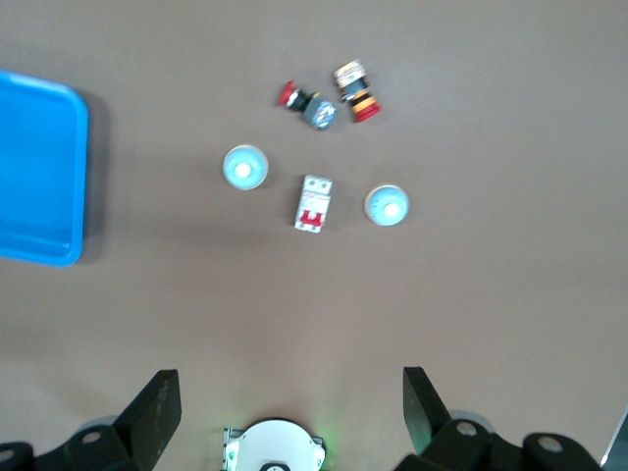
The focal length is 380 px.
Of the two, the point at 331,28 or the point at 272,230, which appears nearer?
the point at 331,28

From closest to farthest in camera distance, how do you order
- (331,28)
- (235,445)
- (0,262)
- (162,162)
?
(331,28), (162,162), (0,262), (235,445)

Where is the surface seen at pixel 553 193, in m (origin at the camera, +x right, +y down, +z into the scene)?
(0.377, -0.069, 0.598)

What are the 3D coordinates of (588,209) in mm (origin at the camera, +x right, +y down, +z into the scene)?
(440, -45, 608)

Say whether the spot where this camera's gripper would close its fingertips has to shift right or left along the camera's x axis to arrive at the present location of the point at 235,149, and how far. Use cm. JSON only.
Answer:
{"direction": "left", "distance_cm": 10.3}

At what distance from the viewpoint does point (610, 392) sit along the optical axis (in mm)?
720

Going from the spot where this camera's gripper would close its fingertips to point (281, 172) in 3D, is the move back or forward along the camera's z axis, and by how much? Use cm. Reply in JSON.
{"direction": "forward", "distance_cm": 41.0}

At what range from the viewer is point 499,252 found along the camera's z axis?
62.5 centimetres

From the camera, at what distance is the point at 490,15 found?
518 mm

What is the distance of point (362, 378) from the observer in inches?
27.19

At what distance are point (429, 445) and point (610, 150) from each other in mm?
668

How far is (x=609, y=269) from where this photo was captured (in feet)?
2.104

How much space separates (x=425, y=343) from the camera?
2.209ft

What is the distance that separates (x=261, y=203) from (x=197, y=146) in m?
0.125

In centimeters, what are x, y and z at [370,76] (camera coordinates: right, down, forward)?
(7.7, -22.9, 53.7)

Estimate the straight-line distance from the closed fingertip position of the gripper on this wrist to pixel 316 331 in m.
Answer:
0.505

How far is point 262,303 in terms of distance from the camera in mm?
638

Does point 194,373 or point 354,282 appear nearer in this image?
point 354,282

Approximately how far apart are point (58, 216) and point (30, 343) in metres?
0.246

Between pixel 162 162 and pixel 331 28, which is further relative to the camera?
pixel 162 162

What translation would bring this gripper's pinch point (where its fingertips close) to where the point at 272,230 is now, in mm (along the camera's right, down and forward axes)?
(-58, -71, 436)

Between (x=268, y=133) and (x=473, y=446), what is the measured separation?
1.690 feet

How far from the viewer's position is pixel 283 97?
516 mm

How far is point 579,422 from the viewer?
740mm

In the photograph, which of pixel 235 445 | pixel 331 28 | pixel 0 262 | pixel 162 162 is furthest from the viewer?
pixel 235 445

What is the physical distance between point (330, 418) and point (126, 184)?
545mm

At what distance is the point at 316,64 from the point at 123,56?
0.266 metres
